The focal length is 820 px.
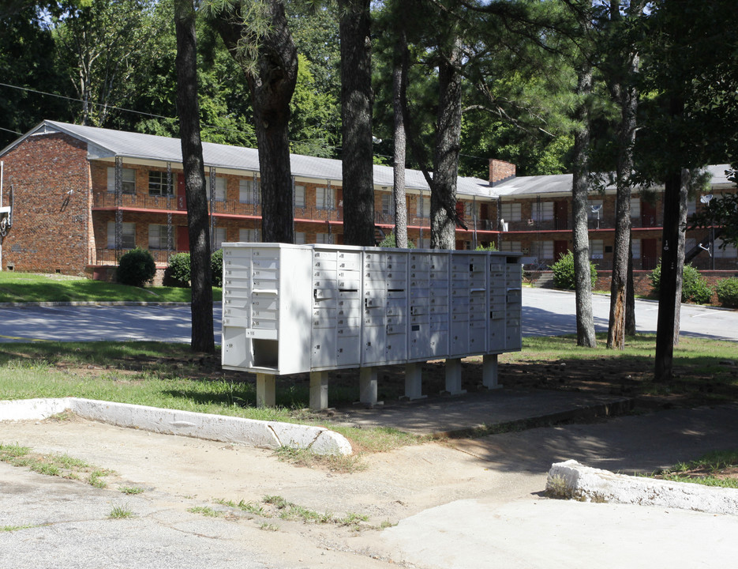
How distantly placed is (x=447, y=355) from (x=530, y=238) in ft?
159

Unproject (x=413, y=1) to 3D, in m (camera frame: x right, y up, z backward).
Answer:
(0.77, 4.86, -14.08)

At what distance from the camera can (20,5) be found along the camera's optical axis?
13.6m

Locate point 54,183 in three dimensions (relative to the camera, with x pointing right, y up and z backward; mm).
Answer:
(-15540, 4978, -40562)

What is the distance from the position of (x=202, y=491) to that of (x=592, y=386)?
311 inches

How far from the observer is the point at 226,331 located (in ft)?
29.2

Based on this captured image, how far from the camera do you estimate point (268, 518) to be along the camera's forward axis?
5.66 m

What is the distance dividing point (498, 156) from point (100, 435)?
6186 centimetres

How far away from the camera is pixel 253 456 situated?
7484 millimetres

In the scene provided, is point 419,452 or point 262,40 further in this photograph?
point 262,40

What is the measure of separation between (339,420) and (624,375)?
712 centimetres

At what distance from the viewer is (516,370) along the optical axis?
14422 millimetres

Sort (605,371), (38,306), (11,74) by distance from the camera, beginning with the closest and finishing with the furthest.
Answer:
(605,371) < (38,306) < (11,74)

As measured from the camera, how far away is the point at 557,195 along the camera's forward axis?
5503 centimetres

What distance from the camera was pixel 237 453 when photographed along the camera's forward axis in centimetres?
759

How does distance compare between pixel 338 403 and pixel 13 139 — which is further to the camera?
pixel 13 139

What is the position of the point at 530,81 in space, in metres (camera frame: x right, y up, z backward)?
(3.28, 4.12, -16.64)

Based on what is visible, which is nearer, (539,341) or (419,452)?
(419,452)

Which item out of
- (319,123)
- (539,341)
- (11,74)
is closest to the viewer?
(539,341)

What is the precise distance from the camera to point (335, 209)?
5097 centimetres

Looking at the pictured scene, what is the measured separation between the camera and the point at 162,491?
6168 millimetres

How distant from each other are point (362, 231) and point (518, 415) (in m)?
4.16

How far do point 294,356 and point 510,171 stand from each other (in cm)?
5612
